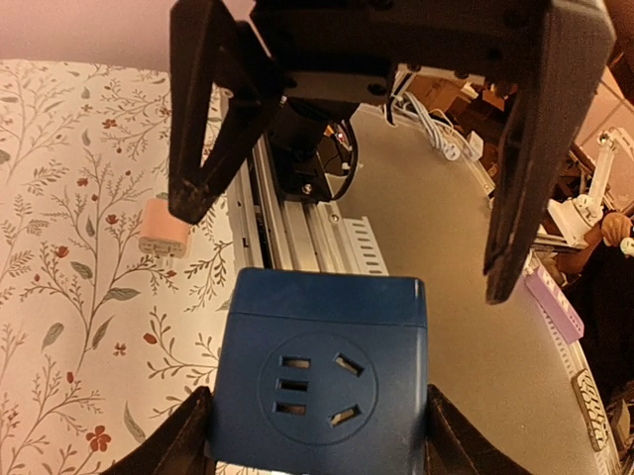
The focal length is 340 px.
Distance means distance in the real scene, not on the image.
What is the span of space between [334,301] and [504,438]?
37.2 centimetres

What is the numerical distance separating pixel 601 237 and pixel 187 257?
1113 millimetres

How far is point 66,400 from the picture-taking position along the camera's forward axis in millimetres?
171

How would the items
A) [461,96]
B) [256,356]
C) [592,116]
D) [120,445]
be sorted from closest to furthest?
[256,356]
[120,445]
[461,96]
[592,116]

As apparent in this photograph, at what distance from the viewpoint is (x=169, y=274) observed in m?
0.268

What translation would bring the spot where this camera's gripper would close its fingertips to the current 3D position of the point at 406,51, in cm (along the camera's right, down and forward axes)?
(3.3, -11.8, 1.5)

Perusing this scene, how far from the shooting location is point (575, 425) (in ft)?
1.178

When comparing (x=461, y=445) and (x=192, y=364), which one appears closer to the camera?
(x=461, y=445)

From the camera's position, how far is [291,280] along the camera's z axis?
0.098 metres

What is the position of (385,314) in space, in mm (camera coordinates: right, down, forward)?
(20, 23, 91)

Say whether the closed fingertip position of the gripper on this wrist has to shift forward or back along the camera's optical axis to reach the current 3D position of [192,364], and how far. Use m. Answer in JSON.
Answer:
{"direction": "forward", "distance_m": 0.139}

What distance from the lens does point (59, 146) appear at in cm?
28.5

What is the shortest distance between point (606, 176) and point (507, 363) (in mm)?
727

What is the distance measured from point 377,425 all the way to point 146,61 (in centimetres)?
59.7

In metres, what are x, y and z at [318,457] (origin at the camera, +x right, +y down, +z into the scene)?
(0.001, 0.057, 0.072)

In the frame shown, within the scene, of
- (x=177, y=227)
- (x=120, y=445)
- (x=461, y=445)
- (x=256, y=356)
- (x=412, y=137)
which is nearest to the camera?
(x=461, y=445)

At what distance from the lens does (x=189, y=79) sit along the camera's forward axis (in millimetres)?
93

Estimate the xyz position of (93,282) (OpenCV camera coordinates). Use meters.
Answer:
(-0.178, 0.041, 0.231)

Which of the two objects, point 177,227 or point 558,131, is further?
point 177,227

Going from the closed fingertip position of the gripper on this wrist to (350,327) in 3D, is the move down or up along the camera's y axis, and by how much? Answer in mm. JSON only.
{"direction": "up", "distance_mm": 27}

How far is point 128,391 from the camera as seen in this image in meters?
0.197

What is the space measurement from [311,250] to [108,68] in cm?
39.7

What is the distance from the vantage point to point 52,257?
0.223m

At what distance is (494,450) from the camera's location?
56mm

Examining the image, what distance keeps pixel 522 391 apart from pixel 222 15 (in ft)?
1.628

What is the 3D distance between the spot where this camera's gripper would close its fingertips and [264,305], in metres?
0.035

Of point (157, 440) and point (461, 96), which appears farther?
point (461, 96)
